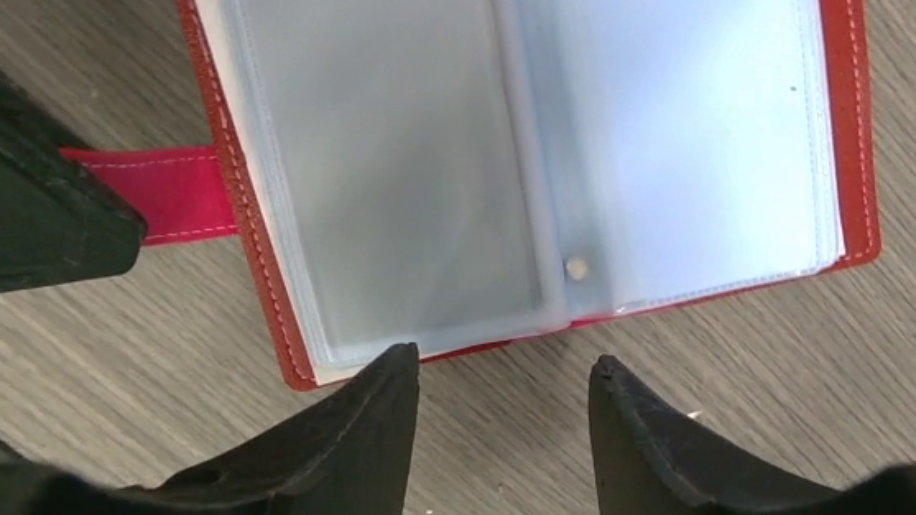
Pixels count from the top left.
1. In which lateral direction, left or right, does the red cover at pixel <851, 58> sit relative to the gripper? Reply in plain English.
Compared with the jaws, the red cover at pixel <851, 58> is off to the right.
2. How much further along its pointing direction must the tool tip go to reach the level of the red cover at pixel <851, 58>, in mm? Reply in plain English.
Along the gripper's pointing direction, the red cover at pixel <851, 58> lies ahead of the fingertips by 49 millimeters.
